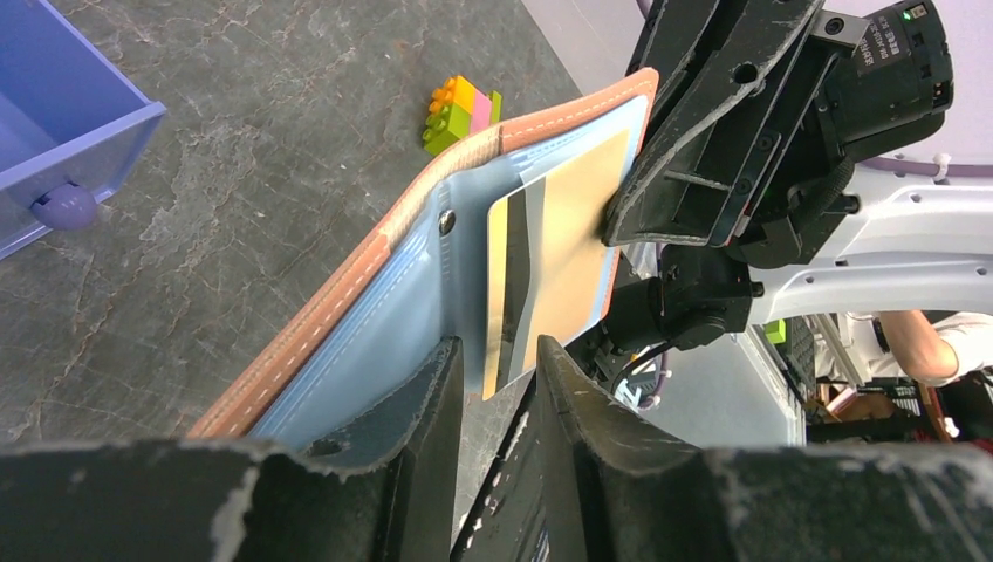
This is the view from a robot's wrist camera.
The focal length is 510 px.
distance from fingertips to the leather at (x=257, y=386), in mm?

72

